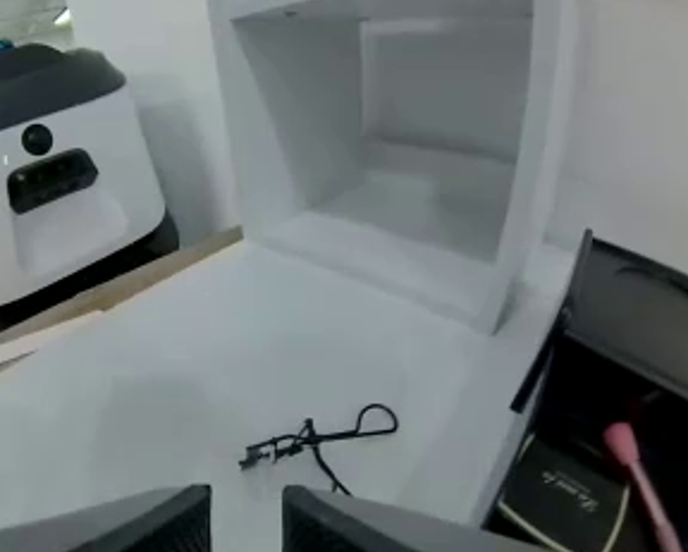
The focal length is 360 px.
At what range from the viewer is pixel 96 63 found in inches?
21.37

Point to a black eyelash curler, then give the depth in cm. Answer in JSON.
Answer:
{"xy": [321, 431], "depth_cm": 20.9}

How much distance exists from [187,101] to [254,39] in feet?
1.796

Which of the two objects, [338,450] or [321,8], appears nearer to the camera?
[338,450]

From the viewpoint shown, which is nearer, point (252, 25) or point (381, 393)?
point (381, 393)

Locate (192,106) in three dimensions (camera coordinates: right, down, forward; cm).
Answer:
(-33.4, -40.8, 76.4)

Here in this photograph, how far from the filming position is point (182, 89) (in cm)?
75.4

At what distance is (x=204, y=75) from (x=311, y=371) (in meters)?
0.721

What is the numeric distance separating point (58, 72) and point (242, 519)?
71.9cm

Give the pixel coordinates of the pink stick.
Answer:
[648,493]

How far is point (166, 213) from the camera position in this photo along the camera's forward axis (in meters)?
0.760

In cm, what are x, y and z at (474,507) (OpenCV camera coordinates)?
(7.5, 11.9, 17.1)

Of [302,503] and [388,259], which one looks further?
[388,259]

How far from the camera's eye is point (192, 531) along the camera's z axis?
0.079 meters

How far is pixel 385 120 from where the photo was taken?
50.3 centimetres

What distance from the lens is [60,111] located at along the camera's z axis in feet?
1.559

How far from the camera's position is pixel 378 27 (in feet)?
1.454

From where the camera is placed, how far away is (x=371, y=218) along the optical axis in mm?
449

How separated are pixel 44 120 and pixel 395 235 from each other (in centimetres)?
58.6
